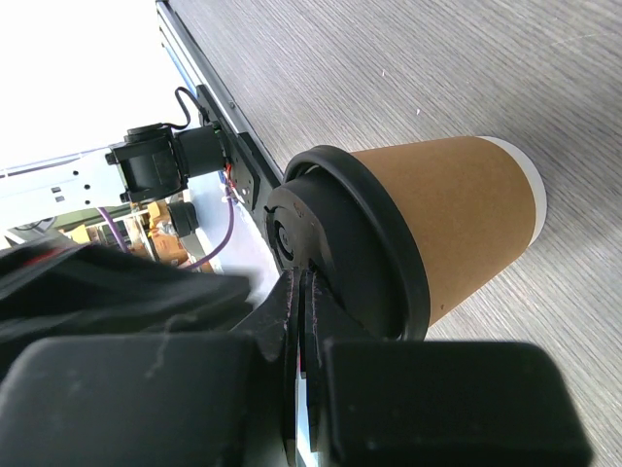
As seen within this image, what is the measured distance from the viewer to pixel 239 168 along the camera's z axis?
49.2 cm

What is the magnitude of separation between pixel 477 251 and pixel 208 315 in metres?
0.107

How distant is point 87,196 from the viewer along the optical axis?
0.424 m

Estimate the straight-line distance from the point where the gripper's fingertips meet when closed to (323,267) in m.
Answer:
0.028

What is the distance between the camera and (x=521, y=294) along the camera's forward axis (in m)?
0.190

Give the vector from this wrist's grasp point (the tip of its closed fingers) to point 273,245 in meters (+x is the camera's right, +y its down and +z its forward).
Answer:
(-0.015, -0.012, 0.021)

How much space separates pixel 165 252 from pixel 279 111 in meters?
3.746

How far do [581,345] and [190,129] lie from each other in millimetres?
471

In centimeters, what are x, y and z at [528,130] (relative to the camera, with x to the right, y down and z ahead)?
(9.1, -4.3, 15.9)

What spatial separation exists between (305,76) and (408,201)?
0.216m

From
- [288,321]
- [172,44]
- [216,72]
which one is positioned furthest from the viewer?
[172,44]

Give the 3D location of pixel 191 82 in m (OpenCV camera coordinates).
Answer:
(-0.191, -0.240, 0.601)

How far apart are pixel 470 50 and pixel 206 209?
0.739 m

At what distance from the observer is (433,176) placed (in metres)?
0.133

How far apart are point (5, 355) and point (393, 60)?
217 millimetres

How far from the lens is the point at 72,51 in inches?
24.82

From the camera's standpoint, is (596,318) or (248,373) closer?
(248,373)

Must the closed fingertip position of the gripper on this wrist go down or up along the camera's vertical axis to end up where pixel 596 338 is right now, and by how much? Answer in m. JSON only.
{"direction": "down", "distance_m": 0.027}

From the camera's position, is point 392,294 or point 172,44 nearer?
point 392,294

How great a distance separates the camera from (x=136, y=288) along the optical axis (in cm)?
16.3

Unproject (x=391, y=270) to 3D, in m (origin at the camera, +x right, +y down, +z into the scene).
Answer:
(0.024, 0.011, 0.115)

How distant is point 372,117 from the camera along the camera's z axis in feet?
0.805

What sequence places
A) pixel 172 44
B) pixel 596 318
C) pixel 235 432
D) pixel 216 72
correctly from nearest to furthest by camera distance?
pixel 235 432 < pixel 596 318 < pixel 216 72 < pixel 172 44

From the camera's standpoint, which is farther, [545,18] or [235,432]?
[545,18]

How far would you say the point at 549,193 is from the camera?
160 millimetres

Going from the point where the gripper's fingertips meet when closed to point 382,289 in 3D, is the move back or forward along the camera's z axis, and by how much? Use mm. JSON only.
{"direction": "back", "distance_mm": 34}

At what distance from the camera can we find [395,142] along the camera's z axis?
23.5 centimetres
